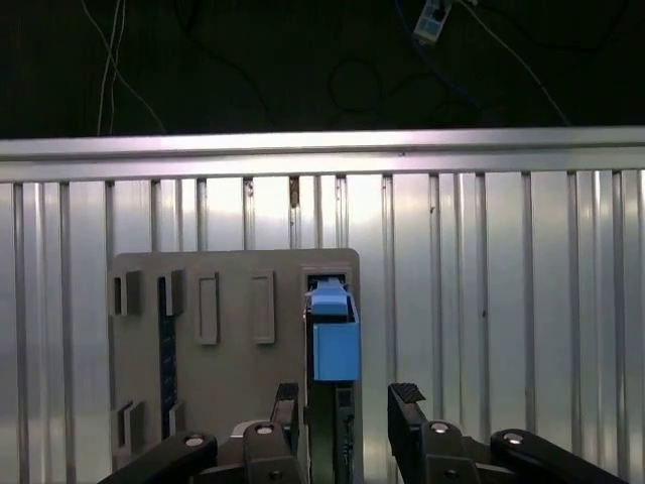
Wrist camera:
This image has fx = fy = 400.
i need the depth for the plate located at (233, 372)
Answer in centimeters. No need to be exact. About 33 centimeters.
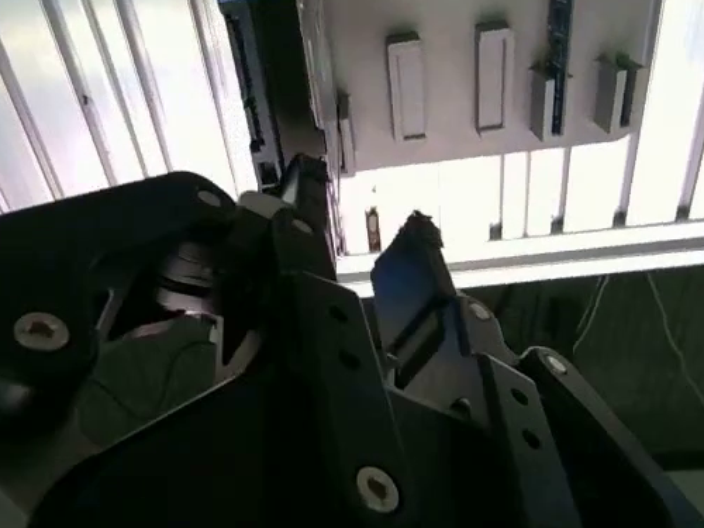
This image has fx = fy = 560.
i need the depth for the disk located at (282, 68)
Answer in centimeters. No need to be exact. About 16 centimeters.
